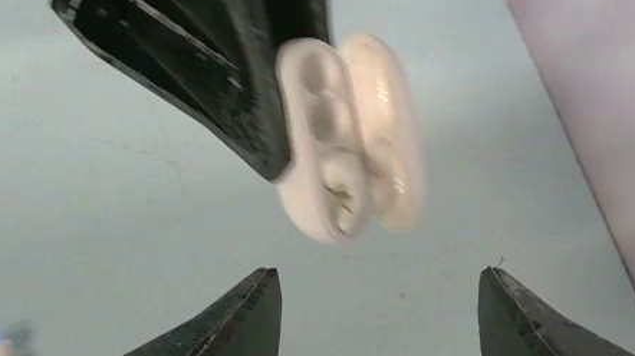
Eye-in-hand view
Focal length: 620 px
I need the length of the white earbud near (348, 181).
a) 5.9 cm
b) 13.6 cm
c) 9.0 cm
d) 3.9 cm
a
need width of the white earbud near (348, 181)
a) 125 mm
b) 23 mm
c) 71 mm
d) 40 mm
d
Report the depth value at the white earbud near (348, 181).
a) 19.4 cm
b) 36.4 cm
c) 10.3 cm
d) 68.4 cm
a
